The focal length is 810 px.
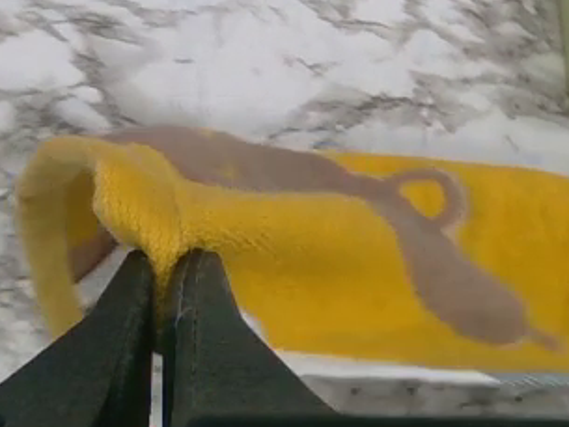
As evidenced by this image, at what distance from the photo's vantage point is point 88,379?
8.6cm

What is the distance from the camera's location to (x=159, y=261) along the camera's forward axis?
0.445 ft

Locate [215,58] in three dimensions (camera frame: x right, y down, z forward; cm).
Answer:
(-4.4, -9.6, 49.6)

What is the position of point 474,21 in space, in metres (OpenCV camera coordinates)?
(0.128, -0.131, 0.555)

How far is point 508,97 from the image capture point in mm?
550

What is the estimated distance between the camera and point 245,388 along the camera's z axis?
0.278 ft

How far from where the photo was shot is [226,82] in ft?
1.625

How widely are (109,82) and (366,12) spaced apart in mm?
178

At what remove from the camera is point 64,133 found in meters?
0.461

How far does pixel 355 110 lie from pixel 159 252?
38.9 centimetres

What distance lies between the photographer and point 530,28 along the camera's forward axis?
566 millimetres

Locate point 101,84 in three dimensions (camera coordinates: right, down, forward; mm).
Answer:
(-110, -77, 472)

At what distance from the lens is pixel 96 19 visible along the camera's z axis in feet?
1.573

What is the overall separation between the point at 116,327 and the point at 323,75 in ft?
1.401

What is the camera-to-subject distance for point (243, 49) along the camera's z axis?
0.502 metres
